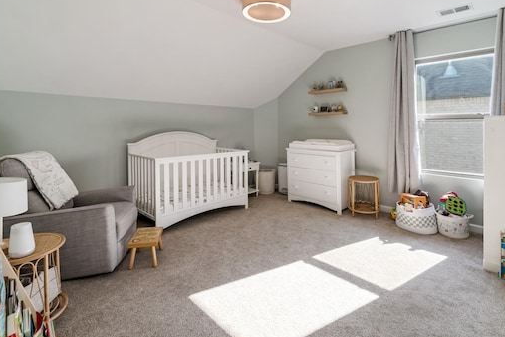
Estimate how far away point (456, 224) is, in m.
2.89
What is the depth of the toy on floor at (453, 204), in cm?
297.7
